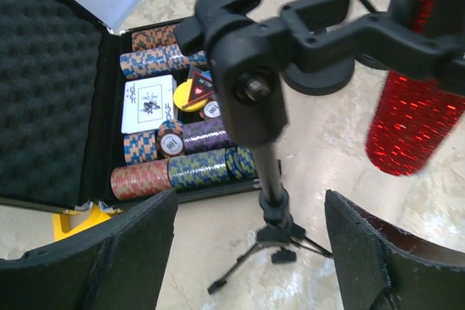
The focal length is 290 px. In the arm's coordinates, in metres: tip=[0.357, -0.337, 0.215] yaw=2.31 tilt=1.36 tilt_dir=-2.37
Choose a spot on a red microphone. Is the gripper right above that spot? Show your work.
Red microphone: at (421, 111)
Where the gripper would land: (271, 241)
Gap right in the image ~ 0.086 m
Gap up in the image ~ 0.032 m
Image right, in the arm's axes = (cos(yaw), sin(yaw)) = (cos(2.31), sin(2.31)) = (-0.674, 0.739)
Image up, in the arm's axes = (-sin(yaw), cos(yaw)) = (-0.739, -0.674)
Move = gap right * image right + gap up * image up = 0.086 * (-0.674, 0.739) + 0.032 * (-0.739, -0.674) = (-0.082, 0.042) m
Goal = tip + move = (0.357, -0.337) + (-0.082, 0.042) = (0.275, -0.295) m
Length of the move = sqrt((-0.082)**2 + 0.042**2) = 0.092 m
Lined up (within 0.02 m)? 0.092 >= 0.02, so no
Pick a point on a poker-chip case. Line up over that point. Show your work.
Poker-chip case: at (51, 78)
Where the gripper would land: (271, 241)
Gap right in the image ~ -0.267 m
Gap up in the image ~ 0.197 m
Image right, in the arm's axes = (cos(yaw), sin(yaw)) = (cos(2.31), sin(2.31)) = (-0.674, 0.739)
Image up, in the arm's axes = (-sin(yaw), cos(yaw)) = (-0.739, -0.674)
Move = gap right * image right + gap up * image up = -0.267 * (-0.674, 0.739) + 0.197 * (-0.739, -0.674) = (0.034, -0.330) m
Goal = tip + move = (0.357, -0.337) + (0.034, -0.330) = (0.391, -0.667) m
Length of the move = sqrt(0.034**2 + (-0.330)**2) = 0.332 m
Lined up already (within 0.02 m)? 0.332 >= 0.02, so no
